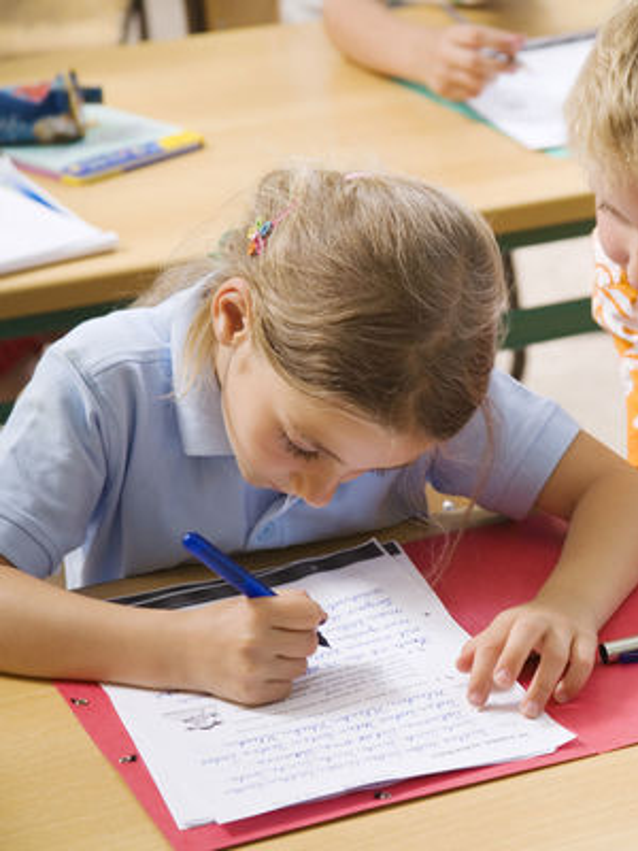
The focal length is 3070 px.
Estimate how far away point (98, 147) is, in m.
2.676
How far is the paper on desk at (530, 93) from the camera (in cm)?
282.5
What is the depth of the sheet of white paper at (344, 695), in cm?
188.7
